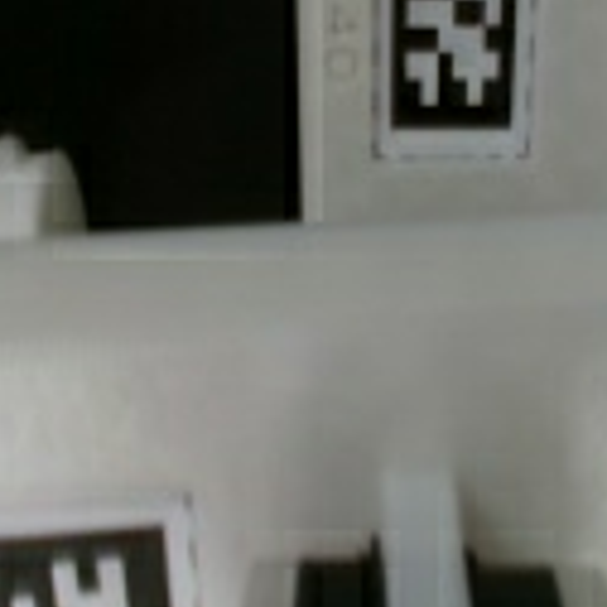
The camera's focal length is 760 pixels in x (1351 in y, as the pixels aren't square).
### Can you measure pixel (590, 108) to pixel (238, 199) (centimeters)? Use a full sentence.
Pixel (590, 108) and pixel (238, 199) sit about 6.4 cm from each other.

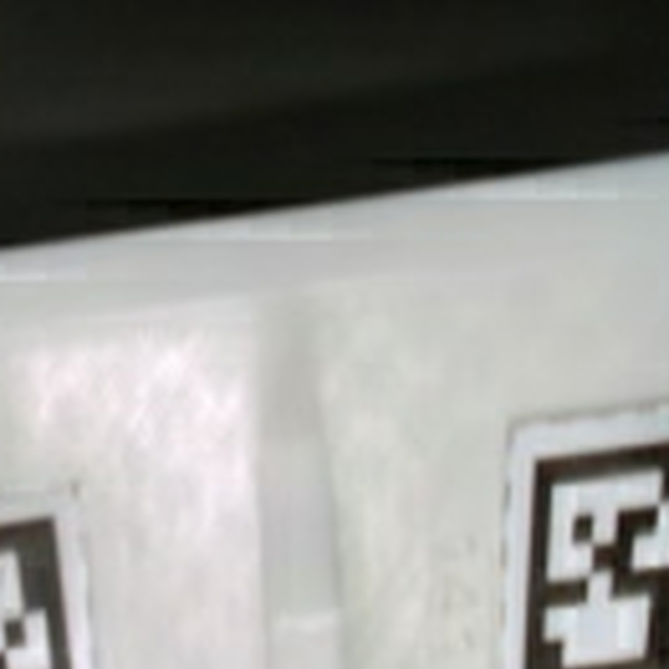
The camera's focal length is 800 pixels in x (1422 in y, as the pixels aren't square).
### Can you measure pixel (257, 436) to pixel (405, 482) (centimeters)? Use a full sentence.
Pixel (257, 436) and pixel (405, 482) sit about 1.7 cm from each other.

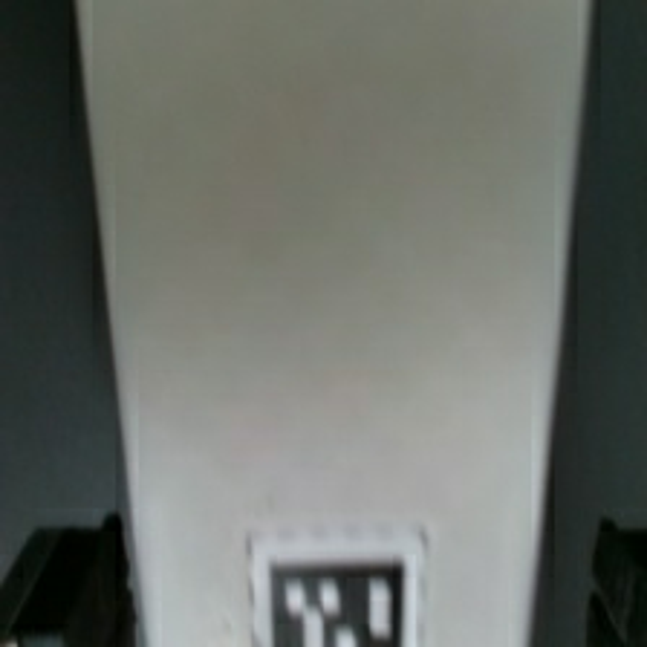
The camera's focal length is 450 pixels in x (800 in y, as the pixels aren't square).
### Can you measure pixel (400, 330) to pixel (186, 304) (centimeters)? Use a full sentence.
Pixel (400, 330) and pixel (186, 304) sit about 3.5 cm from each other.

